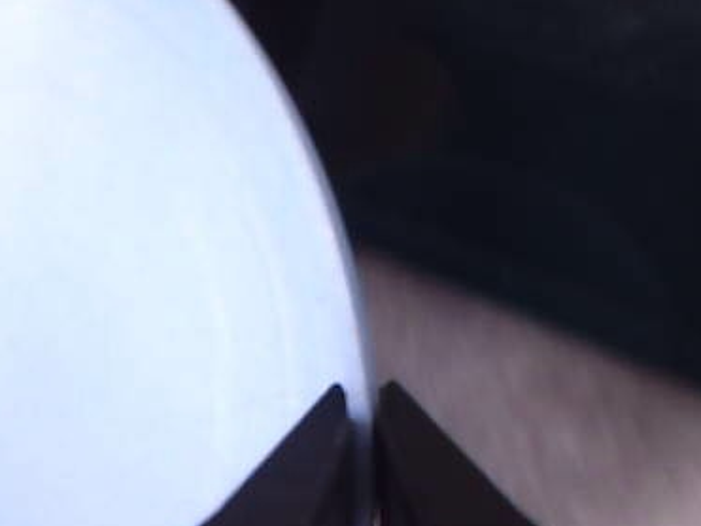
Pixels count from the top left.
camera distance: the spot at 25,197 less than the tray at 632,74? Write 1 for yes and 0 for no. 1
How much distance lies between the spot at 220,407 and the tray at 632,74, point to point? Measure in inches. 5 inches
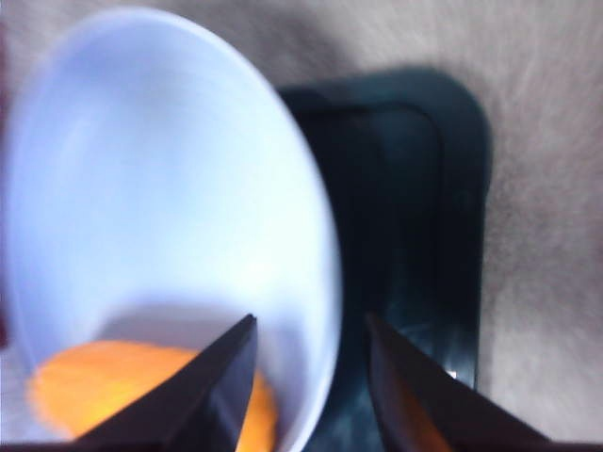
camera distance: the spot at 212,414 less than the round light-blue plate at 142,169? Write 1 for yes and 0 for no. 1
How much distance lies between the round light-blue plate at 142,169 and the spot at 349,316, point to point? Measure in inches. 5 inches
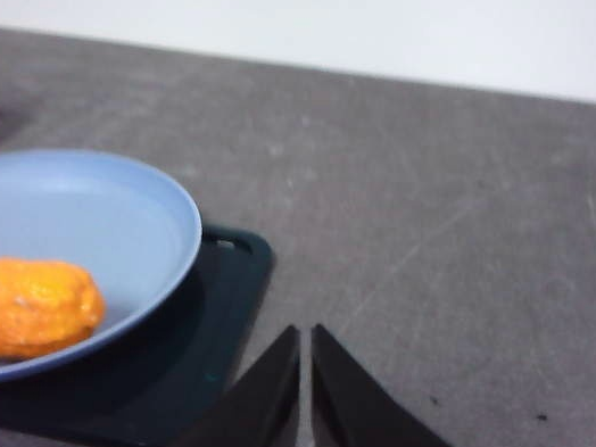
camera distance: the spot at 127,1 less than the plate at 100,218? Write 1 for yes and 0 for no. 0
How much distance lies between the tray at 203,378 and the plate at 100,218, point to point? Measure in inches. 6 inches
